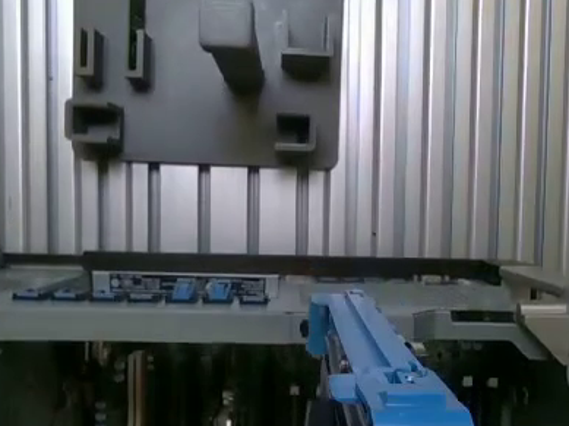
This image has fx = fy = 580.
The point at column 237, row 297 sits 339mm from the camera.
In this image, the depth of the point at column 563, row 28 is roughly 474mm.
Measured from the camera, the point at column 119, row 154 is 461mm away.
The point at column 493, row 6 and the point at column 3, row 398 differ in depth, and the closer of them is the point at column 3, row 398.
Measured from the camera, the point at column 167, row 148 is 460mm away.
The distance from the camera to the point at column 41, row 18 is 470mm.
